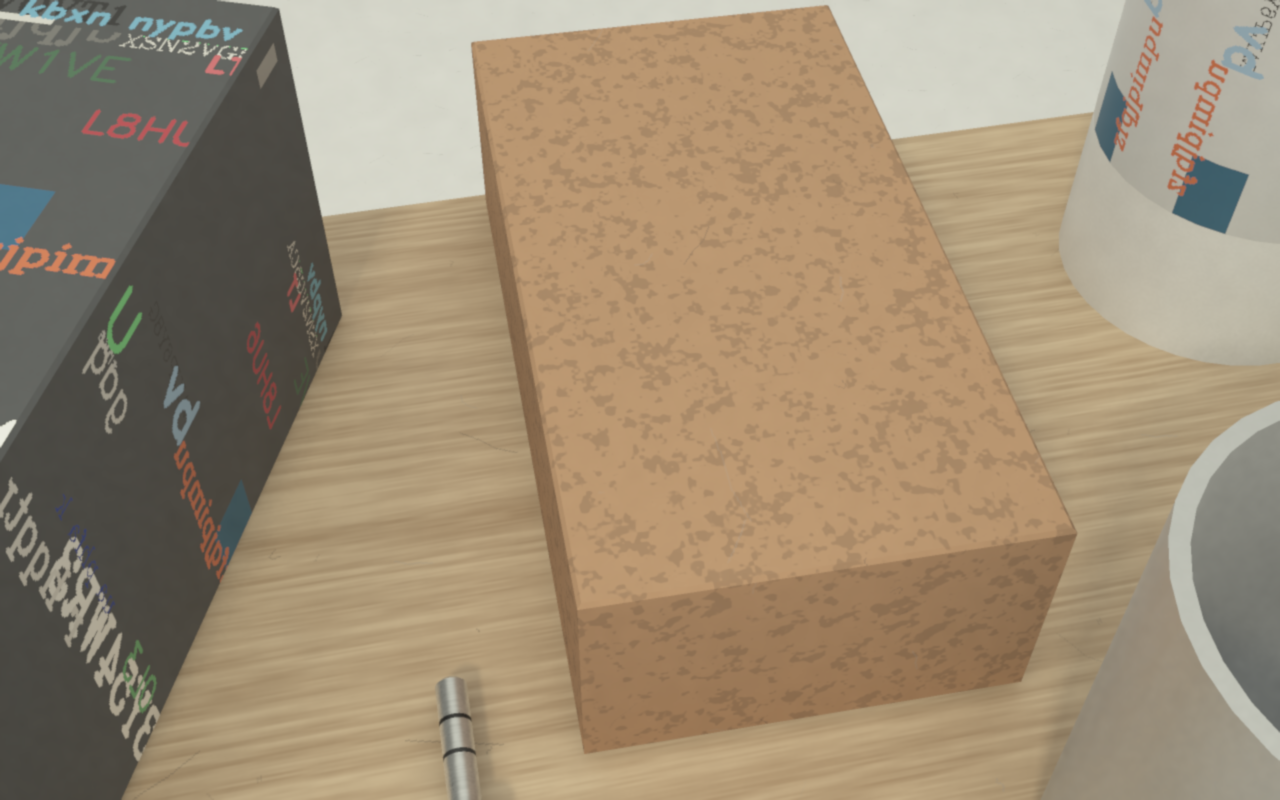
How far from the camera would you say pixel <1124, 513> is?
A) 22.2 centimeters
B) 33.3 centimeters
B
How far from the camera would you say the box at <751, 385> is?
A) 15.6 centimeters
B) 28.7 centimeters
B
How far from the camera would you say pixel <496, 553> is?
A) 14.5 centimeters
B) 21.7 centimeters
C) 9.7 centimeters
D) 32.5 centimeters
D
